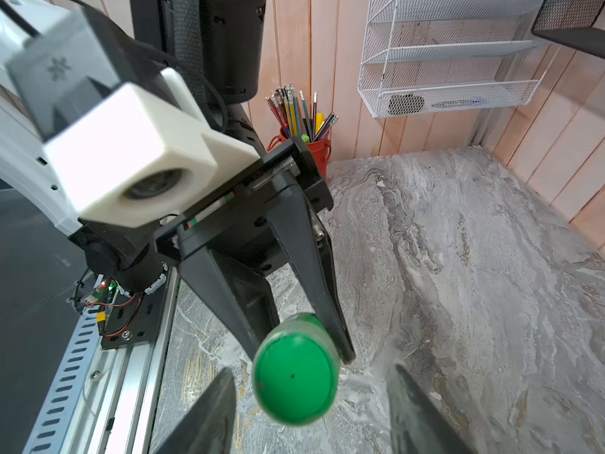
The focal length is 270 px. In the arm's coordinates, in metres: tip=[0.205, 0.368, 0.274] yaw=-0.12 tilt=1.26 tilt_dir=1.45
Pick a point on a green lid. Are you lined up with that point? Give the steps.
Green lid: pixel (294, 380)
Where the gripper would land if it went straight down: (315, 382)
Offset right in the image ≈ -0.007 m
Offset up in the image ≈ 0.000 m
Image right, in the arm's axes = (cos(yaw), sin(yaw)) = (cos(-0.12), sin(-0.12)) = (0.993, -0.120)
Image up, in the arm's axes = (-sin(yaw), cos(yaw)) = (0.120, 0.993)
Move = offset right × image right + offset up × image up = -0.007 × (0.993, -0.120) + 0.000 × (0.120, 0.993) = (-0.007, 0.001) m
Target = tip + move = (0.205, 0.368) + (-0.007, 0.001) = (0.198, 0.369) m
Length of the move = √((-0.007)² + 0.001²) = 0.007 m
Lined up (within 0.02 m)? 0.007 < 0.02, so yes
